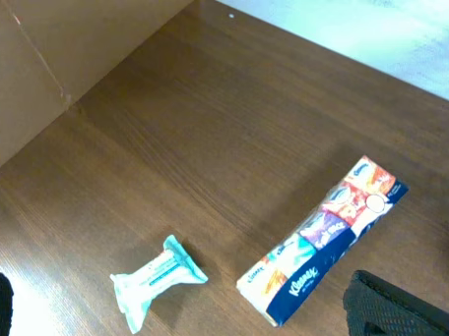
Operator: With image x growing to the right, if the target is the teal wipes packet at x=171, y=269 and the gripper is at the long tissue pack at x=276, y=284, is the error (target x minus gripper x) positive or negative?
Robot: Negative
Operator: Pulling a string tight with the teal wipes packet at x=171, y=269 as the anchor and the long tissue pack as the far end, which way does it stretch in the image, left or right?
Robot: Right
